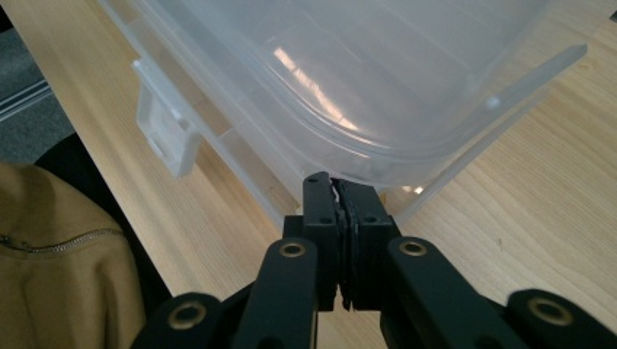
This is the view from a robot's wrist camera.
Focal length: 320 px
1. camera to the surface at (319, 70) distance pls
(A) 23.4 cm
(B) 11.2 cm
A
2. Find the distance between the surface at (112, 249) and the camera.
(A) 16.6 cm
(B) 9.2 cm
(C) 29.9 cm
C
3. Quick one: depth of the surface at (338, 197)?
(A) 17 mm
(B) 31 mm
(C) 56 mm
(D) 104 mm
D
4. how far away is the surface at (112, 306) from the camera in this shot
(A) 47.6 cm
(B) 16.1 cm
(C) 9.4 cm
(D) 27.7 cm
D
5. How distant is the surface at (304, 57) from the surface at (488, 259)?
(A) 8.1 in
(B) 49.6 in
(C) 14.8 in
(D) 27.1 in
A
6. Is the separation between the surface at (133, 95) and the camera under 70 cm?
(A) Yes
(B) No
A
